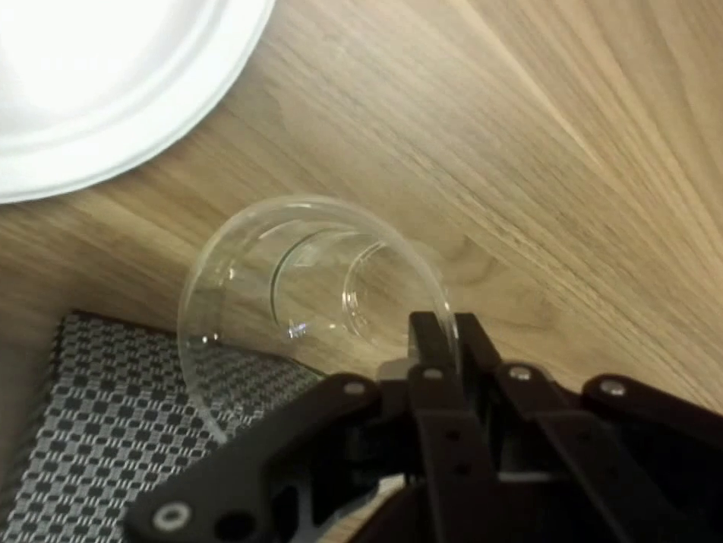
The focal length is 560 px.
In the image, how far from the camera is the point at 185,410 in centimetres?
20.0

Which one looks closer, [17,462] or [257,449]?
[257,449]

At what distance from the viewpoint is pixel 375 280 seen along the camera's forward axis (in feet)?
0.936

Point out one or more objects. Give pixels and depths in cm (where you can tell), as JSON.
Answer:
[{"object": "black woven block", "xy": [106, 430], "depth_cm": 19.0}, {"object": "clear cup", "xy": [311, 279]}]

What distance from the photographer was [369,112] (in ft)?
0.828

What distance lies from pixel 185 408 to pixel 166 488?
4.56 inches

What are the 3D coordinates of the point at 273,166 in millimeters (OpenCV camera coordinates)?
(-39, -46, 243)

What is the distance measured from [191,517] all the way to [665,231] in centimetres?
35.9

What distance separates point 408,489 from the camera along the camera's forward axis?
0.095 meters

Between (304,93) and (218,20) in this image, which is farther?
(304,93)

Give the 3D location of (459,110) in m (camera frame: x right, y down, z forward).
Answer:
(0.047, -0.078, 0.271)

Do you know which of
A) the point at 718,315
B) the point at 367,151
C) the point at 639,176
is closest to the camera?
the point at 367,151

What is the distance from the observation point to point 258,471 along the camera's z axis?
9.3 centimetres

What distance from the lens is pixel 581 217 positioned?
1.074 feet

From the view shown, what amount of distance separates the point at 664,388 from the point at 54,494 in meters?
0.405

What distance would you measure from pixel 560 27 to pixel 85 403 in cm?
26.8

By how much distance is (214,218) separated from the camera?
0.241 m

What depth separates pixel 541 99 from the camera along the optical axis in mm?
287
